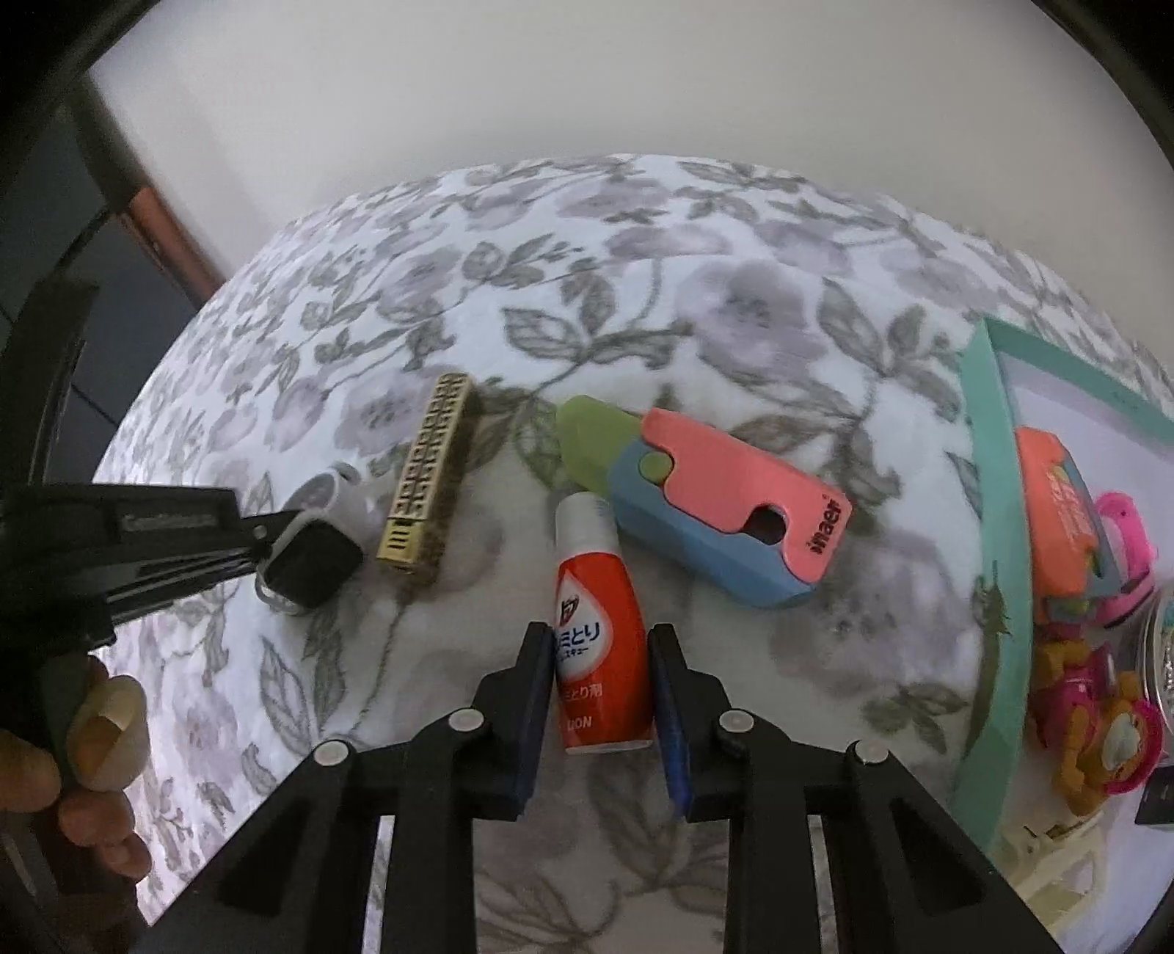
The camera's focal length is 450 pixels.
The width of the glue bottle at x=601, y=654 is 2.2 cm.
In this image, the depth of the glue bottle at x=601, y=654 is roughly 10.1 cm.
